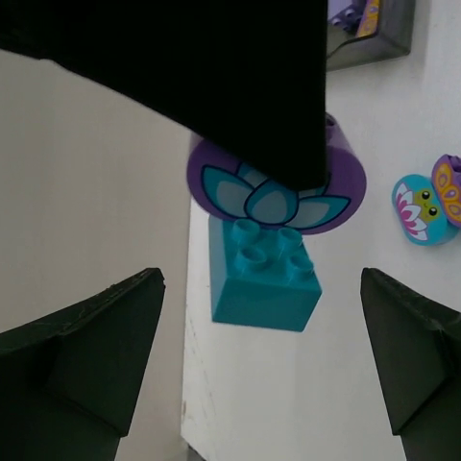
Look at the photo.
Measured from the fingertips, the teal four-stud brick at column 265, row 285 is 0.038 m away.
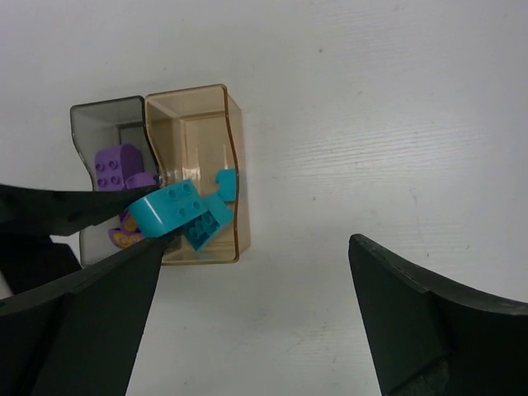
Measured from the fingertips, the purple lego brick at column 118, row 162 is 0.237 m away.
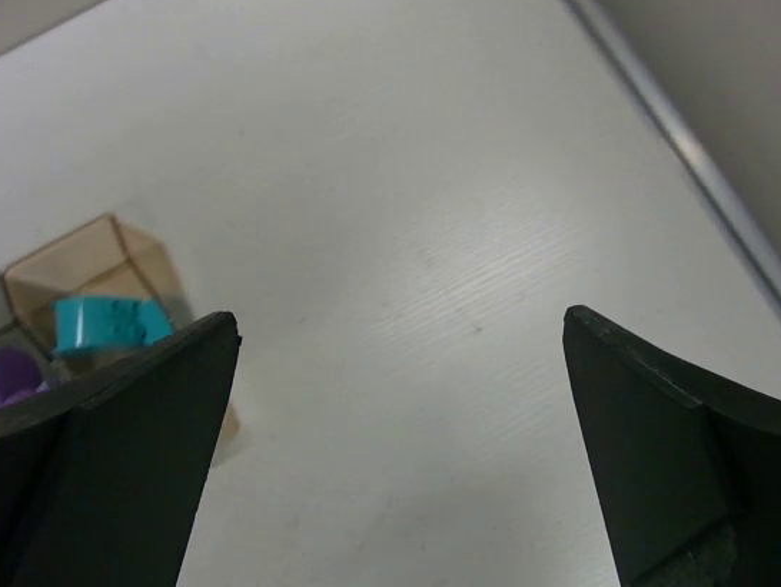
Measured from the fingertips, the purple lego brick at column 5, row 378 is 0.356 m away.
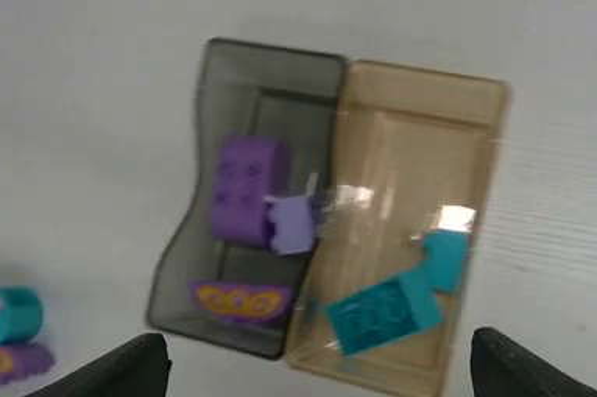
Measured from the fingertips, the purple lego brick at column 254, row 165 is 0.209 m away.
